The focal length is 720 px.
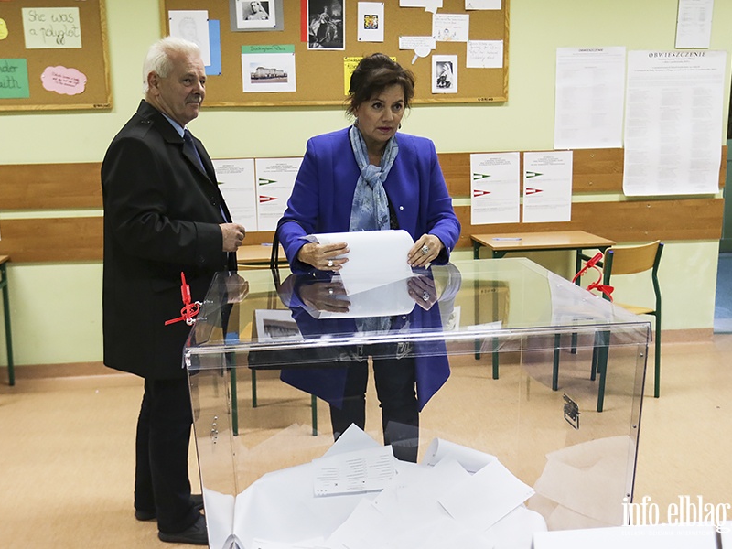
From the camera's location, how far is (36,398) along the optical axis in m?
3.75

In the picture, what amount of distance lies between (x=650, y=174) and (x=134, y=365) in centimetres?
331

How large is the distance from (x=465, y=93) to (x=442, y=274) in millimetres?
2587

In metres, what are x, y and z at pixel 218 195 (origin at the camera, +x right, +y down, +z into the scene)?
(-0.46, -0.24, 2.23)

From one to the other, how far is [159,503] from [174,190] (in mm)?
1003

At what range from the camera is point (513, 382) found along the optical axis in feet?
4.87

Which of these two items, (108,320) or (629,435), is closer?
(629,435)

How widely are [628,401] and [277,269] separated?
3.15 ft

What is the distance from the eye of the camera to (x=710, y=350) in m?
4.34

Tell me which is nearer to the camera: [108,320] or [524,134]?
[108,320]

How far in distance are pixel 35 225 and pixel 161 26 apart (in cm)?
126

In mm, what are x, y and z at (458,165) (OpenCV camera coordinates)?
(530, -625, 4134)

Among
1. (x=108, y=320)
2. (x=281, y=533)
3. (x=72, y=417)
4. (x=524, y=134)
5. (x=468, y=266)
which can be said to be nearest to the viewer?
(x=281, y=533)

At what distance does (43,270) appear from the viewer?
3.92 m

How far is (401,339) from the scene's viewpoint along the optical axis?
3.75 ft

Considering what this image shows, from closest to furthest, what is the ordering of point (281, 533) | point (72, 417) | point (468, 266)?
point (281, 533)
point (468, 266)
point (72, 417)

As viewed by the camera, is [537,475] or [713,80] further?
[713,80]

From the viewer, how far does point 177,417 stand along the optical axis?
7.29 feet

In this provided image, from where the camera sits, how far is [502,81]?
407 centimetres

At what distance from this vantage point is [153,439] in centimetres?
222

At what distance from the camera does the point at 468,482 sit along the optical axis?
1.21 m

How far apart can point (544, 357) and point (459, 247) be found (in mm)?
3023

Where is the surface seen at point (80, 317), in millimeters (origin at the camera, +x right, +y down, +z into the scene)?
(-1589, 236, 3988)
